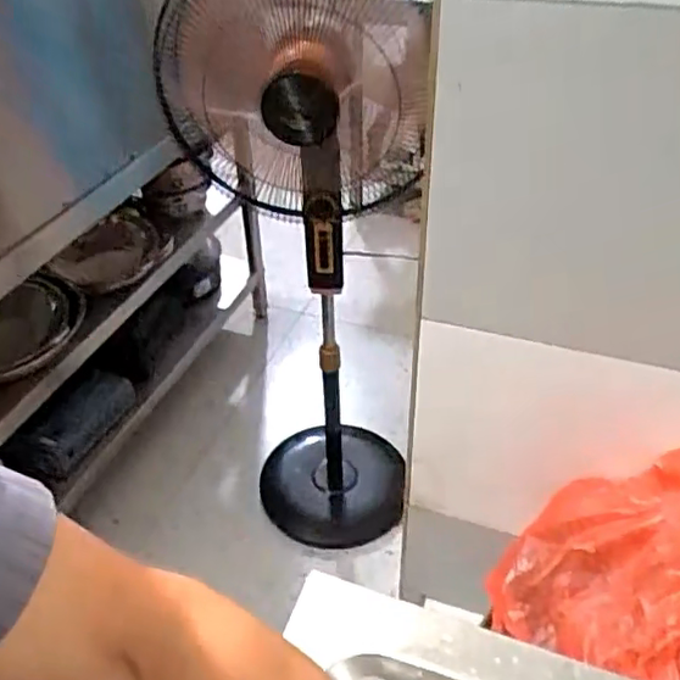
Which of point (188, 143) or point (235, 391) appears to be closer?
point (188, 143)

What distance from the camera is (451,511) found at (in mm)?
1231

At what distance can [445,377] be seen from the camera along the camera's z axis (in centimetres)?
109.0

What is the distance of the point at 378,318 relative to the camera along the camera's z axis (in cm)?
294.3

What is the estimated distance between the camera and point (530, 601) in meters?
0.890

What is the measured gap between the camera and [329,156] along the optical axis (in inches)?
42.36

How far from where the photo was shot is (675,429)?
102.9 cm

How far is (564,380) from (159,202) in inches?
57.97

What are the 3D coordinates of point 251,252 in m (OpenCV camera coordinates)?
(-0.309, -0.305, 2.477)

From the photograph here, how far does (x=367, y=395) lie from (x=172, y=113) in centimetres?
109.1

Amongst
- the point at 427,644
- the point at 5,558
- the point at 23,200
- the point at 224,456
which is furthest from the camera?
the point at 224,456

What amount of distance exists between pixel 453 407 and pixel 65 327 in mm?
851

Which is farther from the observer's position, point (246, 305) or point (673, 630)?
point (246, 305)

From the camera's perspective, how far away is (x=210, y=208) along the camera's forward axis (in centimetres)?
209.7

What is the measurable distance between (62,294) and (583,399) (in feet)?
3.558

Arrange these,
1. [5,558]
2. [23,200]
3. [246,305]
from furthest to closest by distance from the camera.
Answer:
[246,305], [23,200], [5,558]

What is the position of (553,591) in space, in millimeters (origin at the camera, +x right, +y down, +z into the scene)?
(260, 306, 876)

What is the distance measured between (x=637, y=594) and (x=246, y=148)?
0.811 meters

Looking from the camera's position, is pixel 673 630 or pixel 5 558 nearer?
pixel 5 558

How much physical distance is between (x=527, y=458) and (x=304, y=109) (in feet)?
2.088

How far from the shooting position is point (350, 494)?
1.874 metres

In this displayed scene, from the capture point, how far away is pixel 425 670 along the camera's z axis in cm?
46.2

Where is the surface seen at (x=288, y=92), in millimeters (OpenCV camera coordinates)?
(-72, -343, 981)
